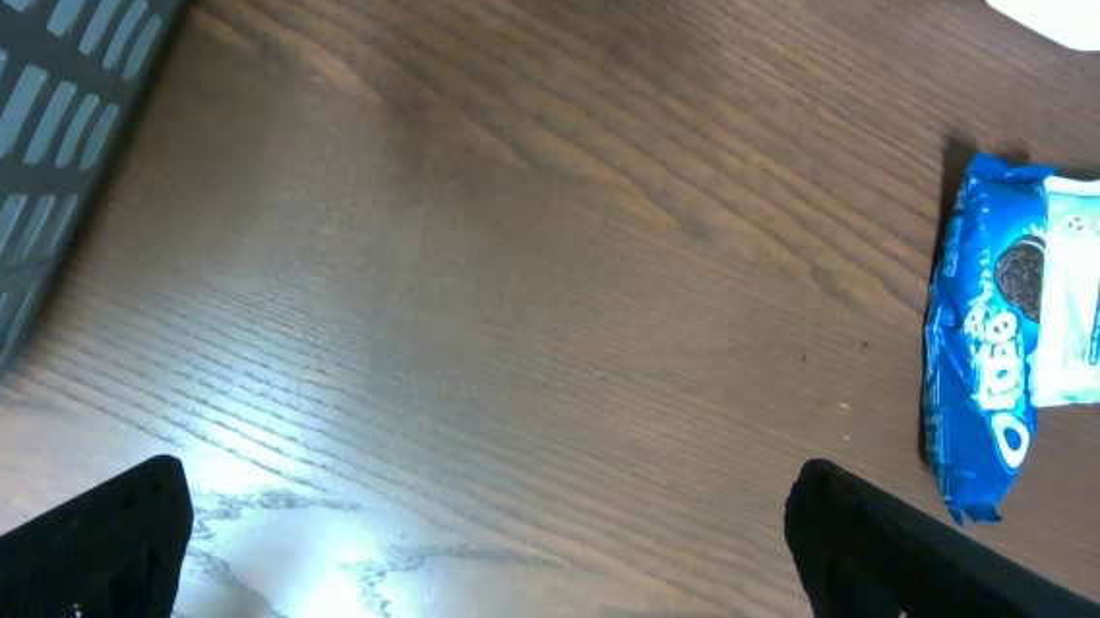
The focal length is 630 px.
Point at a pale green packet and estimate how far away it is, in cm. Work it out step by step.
Position in the image: (1068, 357)
Edge pixels: (1066, 179), (1066, 403)
Span in the image = 403 - 179 = 224 px
Actual span ≈ 12.5 cm
Distance from the camera = focal length × actual span / span in the image = 630 × 12.5 / 224 = 35.2 cm
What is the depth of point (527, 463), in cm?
31.5
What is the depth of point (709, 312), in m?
0.330
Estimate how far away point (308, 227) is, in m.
0.287
